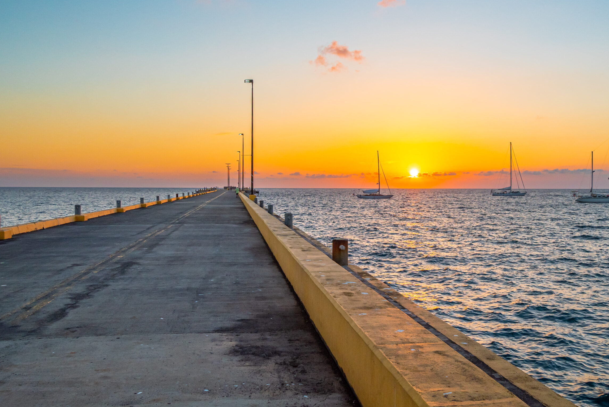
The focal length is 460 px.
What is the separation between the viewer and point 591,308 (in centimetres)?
1602

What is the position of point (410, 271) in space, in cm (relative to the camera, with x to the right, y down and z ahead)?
(515, 331, 2216)

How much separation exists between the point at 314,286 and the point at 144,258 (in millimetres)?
7965

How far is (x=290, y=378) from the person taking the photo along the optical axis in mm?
5199

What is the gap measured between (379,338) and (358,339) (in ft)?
0.76

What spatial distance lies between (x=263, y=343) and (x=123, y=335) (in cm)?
205

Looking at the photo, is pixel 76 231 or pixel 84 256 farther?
pixel 76 231

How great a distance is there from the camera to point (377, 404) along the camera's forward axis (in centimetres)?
394

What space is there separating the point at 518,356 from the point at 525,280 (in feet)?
36.0

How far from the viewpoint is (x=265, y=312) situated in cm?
790

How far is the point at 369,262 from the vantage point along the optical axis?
24.7 metres

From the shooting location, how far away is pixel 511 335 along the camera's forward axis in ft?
41.9

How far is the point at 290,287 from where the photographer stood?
9.73 m

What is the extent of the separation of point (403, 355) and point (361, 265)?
19471 millimetres

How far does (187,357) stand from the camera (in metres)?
5.79

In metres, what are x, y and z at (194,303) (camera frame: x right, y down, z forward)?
(-2.02, 1.84, 8.46)

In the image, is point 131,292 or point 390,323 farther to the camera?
point 131,292

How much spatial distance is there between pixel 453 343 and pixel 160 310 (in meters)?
4.85

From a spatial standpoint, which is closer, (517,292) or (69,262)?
(69,262)

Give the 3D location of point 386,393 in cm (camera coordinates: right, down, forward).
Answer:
(67, 153, 370)

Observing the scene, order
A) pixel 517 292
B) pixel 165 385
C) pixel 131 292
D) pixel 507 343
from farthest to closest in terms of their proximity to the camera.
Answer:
1. pixel 517 292
2. pixel 507 343
3. pixel 131 292
4. pixel 165 385

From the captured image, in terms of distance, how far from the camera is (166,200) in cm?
5300

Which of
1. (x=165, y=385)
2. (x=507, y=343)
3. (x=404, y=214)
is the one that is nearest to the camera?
(x=165, y=385)
